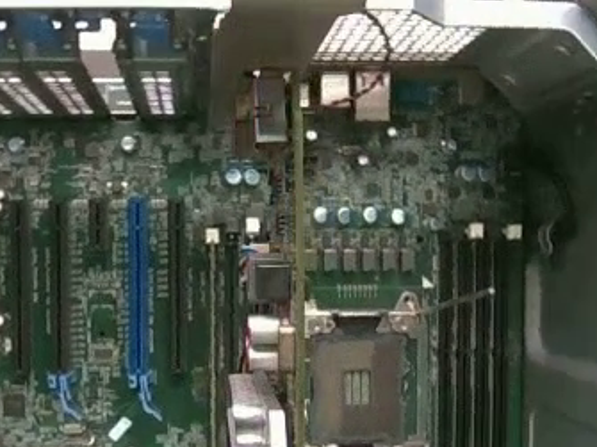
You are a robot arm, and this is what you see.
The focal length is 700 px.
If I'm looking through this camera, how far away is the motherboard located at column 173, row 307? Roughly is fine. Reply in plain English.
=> The camera is separated from the motherboard located at column 173, row 307 by 14 inches.
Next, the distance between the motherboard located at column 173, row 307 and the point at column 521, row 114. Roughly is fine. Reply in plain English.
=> The straight-line distance between the motherboard located at column 173, row 307 and the point at column 521, row 114 is 8 inches.
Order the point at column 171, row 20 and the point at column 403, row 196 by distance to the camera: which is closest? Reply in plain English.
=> In the comparison between the point at column 171, row 20 and the point at column 403, row 196, the closer to the camera is the point at column 171, row 20.
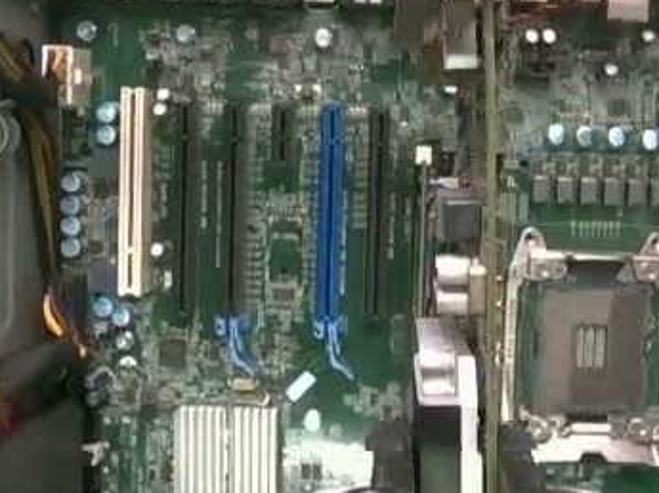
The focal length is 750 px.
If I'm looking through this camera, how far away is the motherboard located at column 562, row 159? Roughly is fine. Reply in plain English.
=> The camera is separated from the motherboard located at column 562, row 159 by 14 inches.
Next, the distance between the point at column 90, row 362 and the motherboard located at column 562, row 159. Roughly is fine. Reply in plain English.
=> The straight-line distance between the point at column 90, row 362 and the motherboard located at column 562, row 159 is 9 inches.
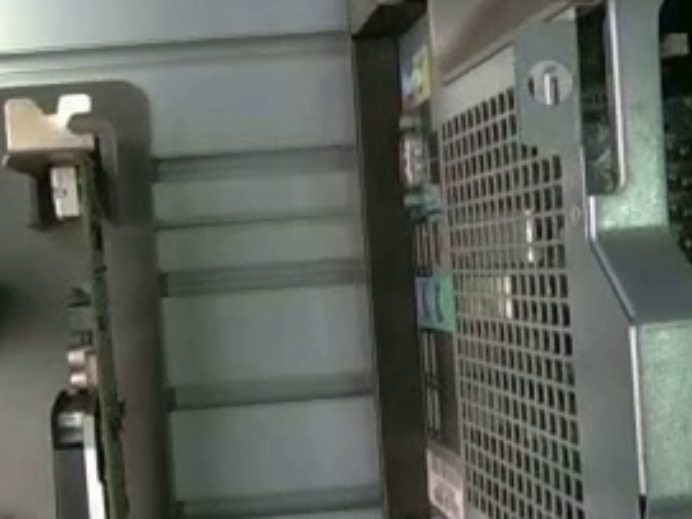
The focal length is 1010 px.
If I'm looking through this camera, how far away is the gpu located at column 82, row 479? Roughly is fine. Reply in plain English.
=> The camera is separated from the gpu located at column 82, row 479 by 10 inches.
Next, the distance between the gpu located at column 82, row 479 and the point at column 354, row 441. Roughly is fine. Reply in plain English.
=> The straight-line distance between the gpu located at column 82, row 479 and the point at column 354, row 441 is 5 inches.
